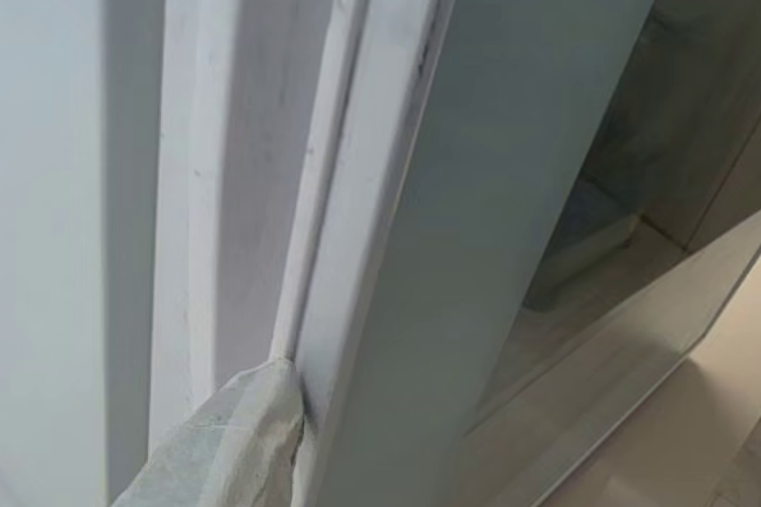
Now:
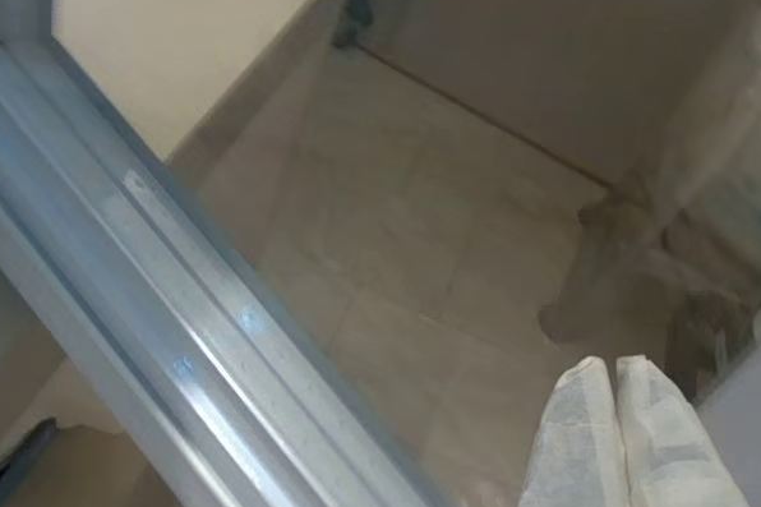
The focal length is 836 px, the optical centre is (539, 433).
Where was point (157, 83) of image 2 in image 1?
[744, 329]
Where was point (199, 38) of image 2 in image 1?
out of view
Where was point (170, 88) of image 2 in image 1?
[752, 333]
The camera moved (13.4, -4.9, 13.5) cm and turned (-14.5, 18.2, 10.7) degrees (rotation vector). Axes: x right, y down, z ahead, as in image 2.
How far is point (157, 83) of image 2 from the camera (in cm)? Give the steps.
Same point in image 1: (744, 329)
Lens distortion: small
With the camera's turn undone = (744, 329) rotated by (14.5, -18.2, -10.7) degrees = (435, 93)
Shift in x = 435 - 157 = 278 px
Pixels from centre = 435 - 539 = -104 px
Depth = (focal length × move right - pixels from centre × move ahead) / shift = (836 × 13.4 - (-104) × 13.5) / 278 = (11202.4 - (-1404)) / 278 = 12606.4 / 278 = 45.3 cm
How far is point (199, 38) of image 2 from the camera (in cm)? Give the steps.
Same point in image 1: out of view, so can't triangulate
Estimated depth ≈ 48.8 cm
